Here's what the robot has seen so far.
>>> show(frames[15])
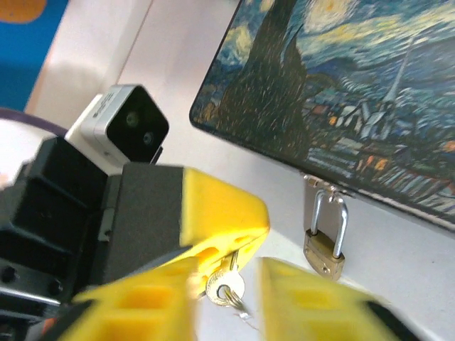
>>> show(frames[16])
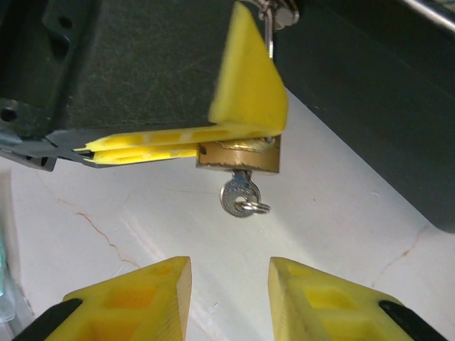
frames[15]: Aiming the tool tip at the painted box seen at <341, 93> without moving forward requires 5 cm right and 5 cm up.
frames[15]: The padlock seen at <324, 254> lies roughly 11 cm from the fingertips.
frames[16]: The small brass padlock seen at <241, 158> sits 4 cm from the gripper's fingertips.
